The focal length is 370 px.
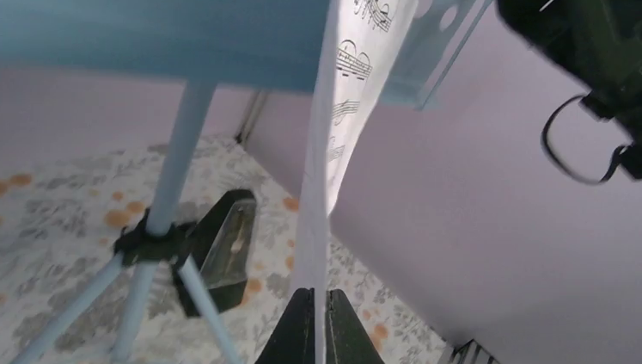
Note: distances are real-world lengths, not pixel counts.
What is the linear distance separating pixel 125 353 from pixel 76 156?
1.302 ft

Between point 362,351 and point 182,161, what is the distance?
0.806 feet

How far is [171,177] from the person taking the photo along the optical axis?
0.928 ft

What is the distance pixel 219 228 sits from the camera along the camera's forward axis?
493 millimetres

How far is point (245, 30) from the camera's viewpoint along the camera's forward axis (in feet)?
0.56

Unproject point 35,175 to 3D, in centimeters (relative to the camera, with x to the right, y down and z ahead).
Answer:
(-47.4, -1.1, 60.2)

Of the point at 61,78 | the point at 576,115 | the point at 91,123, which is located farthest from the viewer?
the point at 91,123

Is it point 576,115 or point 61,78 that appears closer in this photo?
point 61,78

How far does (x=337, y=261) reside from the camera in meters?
0.78

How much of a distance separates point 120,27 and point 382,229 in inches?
29.54

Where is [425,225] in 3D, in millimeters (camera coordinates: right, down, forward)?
(217, 88, 776)

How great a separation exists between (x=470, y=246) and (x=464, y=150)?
0.628 ft

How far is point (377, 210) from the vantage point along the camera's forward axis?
830mm

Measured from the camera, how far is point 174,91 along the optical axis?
74.1 cm

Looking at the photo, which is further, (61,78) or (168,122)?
(168,122)

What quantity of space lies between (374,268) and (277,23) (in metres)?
0.70

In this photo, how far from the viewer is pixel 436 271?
0.79 metres

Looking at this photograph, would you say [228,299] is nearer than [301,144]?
Yes

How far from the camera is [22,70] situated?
1.670 ft

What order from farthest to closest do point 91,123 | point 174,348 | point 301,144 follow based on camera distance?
point 301,144
point 91,123
point 174,348

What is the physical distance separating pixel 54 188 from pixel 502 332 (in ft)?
2.83

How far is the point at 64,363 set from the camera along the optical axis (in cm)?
43.3

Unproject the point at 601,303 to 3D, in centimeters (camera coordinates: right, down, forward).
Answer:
(47.5, 20.5, 63.9)
